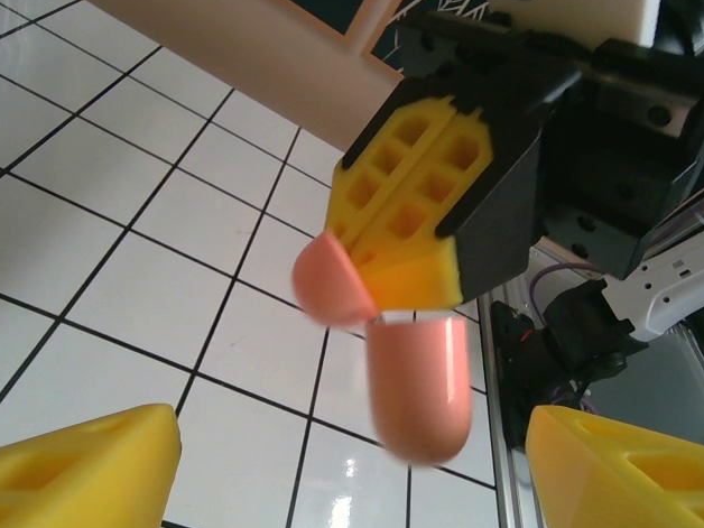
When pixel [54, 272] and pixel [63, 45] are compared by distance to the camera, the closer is pixel [54, 272].
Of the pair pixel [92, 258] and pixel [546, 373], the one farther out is pixel [546, 373].
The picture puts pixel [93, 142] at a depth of 412 mm.
